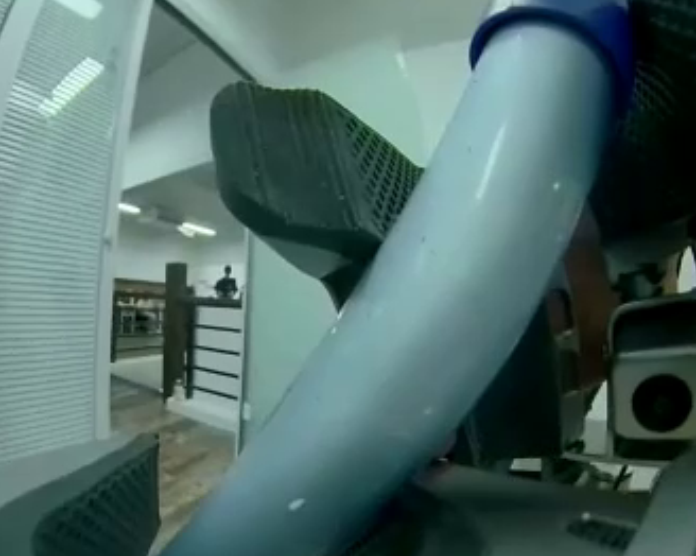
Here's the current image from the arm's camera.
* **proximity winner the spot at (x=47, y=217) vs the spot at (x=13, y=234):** spot at (x=13, y=234)
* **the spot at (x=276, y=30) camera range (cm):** 212.1
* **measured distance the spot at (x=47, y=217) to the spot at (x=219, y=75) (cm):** 269.7
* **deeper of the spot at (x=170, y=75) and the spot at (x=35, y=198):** spot at (x=170, y=75)
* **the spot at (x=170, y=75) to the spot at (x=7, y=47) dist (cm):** 300.4
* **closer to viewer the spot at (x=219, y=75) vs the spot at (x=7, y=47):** spot at (x=7, y=47)
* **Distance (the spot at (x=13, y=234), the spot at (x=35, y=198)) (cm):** 13.3
